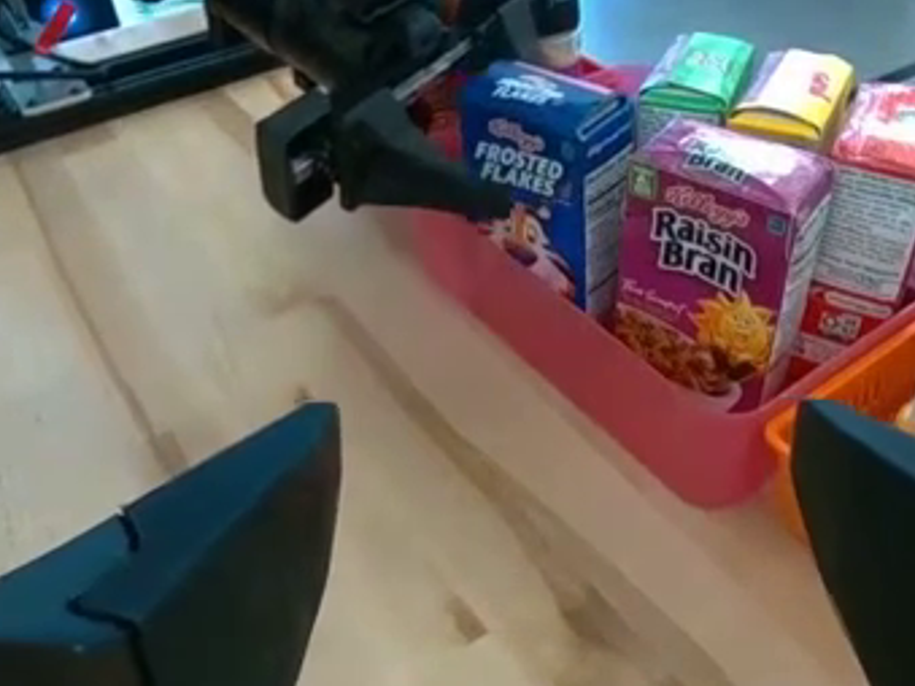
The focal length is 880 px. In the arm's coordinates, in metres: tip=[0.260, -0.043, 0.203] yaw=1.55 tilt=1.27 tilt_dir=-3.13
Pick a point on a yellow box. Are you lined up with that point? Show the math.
Yellow box: at (794, 101)
Spot straight below the gripper: below the picture
Offset right in the picture ≈ 0.104 m
Offset up in the picture ≈ 0.272 m
Picture right, in the arm's axes = (cos(yaw), sin(yaw)) = (cos(1.55), sin(1.55)) = (0.021, 1.000)
Picture up, in the arm's axes = (-sin(yaw), cos(yaw)) = (-1.000, 0.021)
Move = offset right · picture right + offset up · picture up = 0.104 · (0.021, 1.000) + 0.272 · (-1.000, 0.021) = (-0.270, 0.110) m
Target = tip + move = (0.260, -0.043) + (-0.270, 0.110) = (-0.010, 0.067) m
Length of the move = √((-0.270)² + 0.110²) = 0.292 m
Lined up (within 0.02 m)? 0.292 ≥ 0.02, so no
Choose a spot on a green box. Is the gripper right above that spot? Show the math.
Green box: at (692, 87)
Spot straight below the gripper: below the picture
Offset right in the picture ≈ 0.063 m
Offset up in the picture ≈ 0.289 m
Picture right, in the arm's axes = (cos(yaw), sin(yaw)) = (cos(1.55), sin(1.55)) = (0.021, 1.000)
Picture up, in the arm's axes = (-sin(yaw), cos(yaw)) = (-1.000, 0.021)
Move = offset right · picture right + offset up · picture up = 0.063 · (0.021, 1.000) + 0.289 · (-1.000, 0.021) = (-0.288, 0.069) m
Target = tip + move = (0.260, -0.043) + (-0.288, 0.069) = (-0.028, 0.026) m
Length of the move = √((-0.288)² + 0.069²) = 0.296 m
Lined up (within 0.02 m)? 0.296 ≥ 0.02, so no
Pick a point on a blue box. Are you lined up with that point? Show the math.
Blue box: at (549, 125)
Spot straight below the gripper: below the picture
Offset right in the picture ≈ -0.002 m
Offset up in the picture ≈ 0.268 m
Picture right, in the arm's axes = (cos(yaw), sin(yaw)) = (cos(1.55), sin(1.55)) = (0.021, 1.000)
Picture up, in the arm's axes = (-sin(yaw), cos(yaw)) = (-1.000, 0.021)
Move = offset right · picture right + offset up · picture up = -0.002 · (0.021, 1.000) + 0.268 · (-1.000, 0.021) = (-0.268, 0.004) m
Target = tip + move = (0.260, -0.043) + (-0.268, 0.004) = (-0.008, -0.039) m
Length of the move = √((-0.268)² + 0.004²) = 0.268 m
Lined up (within 0.02 m)? 0.268 ≥ 0.02, so no
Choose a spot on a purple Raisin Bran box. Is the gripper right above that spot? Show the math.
Purple Raisin Bran box: at (730, 190)
Spot straight below the gripper: below the picture
Offset right in the picture ≈ 0.065 m
Offset up in the picture ≈ 0.212 m
Picture right, in the arm's axes = (cos(yaw), sin(yaw)) = (cos(1.55), sin(1.55)) = (0.021, 1.000)
Picture up, in the arm's axes = (-sin(yaw), cos(yaw)) = (-1.000, 0.021)
Move = offset right · picture right + offset up · picture up = 0.065 · (0.021, 1.000) + 0.212 · (-1.000, 0.021) = (-0.211, 0.069) m
Target = tip + move = (0.260, -0.043) + (-0.211, 0.069) = (0.049, 0.026) m
Length of the move = √((-0.211)² + 0.069²) = 0.222 m
Lined up (within 0.02 m)? 0.222 ≥ 0.02, so no
